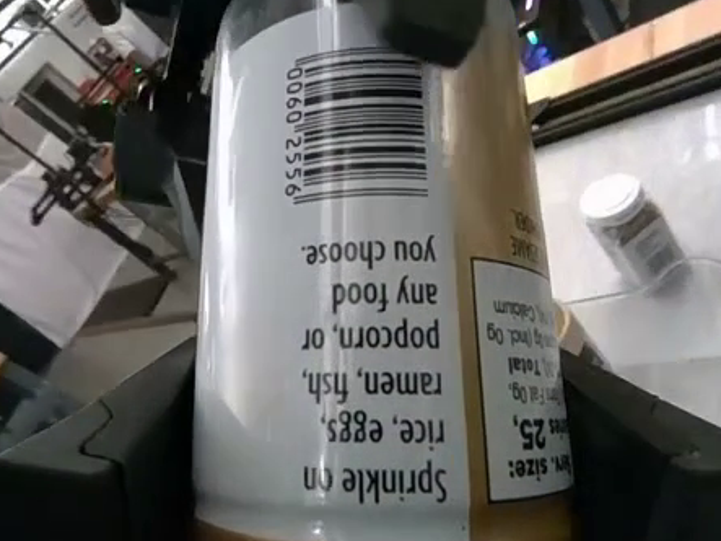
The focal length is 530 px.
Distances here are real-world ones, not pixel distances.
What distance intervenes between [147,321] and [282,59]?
421.5 centimetres

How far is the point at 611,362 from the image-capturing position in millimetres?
471

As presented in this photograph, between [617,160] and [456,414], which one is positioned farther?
[617,160]

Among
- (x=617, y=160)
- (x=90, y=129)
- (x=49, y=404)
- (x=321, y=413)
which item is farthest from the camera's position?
(x=90, y=129)

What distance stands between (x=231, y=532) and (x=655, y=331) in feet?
1.573

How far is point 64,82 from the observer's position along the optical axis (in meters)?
4.088

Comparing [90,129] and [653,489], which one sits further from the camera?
[90,129]

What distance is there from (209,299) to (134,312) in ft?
15.166

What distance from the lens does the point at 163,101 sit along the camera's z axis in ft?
0.466

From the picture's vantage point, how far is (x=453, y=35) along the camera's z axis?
71mm

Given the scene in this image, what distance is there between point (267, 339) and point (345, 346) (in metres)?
0.010

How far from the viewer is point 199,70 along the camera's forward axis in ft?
0.498

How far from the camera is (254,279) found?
0.068 meters

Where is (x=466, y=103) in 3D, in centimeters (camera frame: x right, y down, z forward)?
(1.4, -2.3, 7.3)

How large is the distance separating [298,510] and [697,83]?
26.75 inches

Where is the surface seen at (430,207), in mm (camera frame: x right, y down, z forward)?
(9, -8, 68)

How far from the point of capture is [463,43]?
0.071 m

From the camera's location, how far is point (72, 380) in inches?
166.28

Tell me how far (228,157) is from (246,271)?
19 mm

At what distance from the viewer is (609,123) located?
2.149 ft

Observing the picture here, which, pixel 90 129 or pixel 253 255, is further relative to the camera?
pixel 90 129

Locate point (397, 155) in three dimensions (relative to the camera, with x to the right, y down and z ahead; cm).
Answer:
(0.5, -1.5, 6.9)

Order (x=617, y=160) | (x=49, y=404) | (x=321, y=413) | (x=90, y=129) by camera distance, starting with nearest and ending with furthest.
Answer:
1. (x=321, y=413)
2. (x=617, y=160)
3. (x=49, y=404)
4. (x=90, y=129)
